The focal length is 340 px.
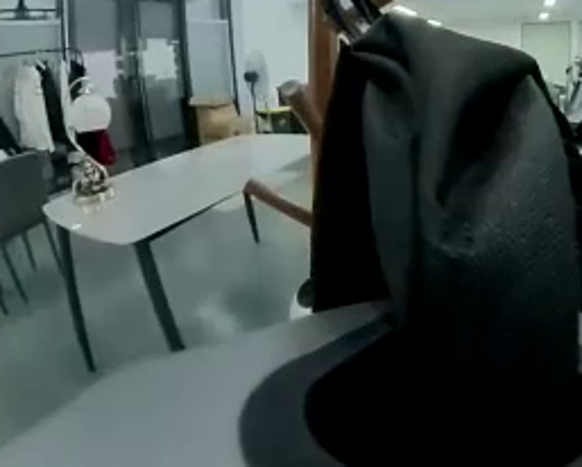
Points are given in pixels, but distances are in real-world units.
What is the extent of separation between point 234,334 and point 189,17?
15.852 ft

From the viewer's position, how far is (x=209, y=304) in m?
1.99

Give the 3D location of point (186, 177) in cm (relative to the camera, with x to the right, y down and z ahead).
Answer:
(-42.2, -20.6, 146.3)

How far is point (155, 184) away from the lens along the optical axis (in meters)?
1.43

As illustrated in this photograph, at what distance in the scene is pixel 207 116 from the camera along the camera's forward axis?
16.443 ft

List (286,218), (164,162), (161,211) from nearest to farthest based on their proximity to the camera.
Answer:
(161,211), (164,162), (286,218)

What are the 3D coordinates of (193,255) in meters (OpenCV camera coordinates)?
(-0.660, 0.155, 2.561)

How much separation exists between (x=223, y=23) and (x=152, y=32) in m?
1.33

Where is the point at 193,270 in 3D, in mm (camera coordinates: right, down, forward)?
(-607, 240, 2358)

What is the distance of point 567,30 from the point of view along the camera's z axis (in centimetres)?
370.2

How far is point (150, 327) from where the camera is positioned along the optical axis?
1.92m

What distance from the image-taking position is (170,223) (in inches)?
41.59

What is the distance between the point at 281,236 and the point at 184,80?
3.63 metres

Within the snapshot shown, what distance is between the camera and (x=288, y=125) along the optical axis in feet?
17.34

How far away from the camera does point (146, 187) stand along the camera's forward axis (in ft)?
4.64

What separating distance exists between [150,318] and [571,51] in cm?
657.6

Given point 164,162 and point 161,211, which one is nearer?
point 161,211

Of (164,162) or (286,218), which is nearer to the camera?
(164,162)

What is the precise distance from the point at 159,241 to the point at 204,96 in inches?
126.26

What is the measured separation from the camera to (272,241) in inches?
97.93

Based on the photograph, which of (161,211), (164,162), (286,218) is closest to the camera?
(161,211)

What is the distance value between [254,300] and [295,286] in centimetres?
22.0
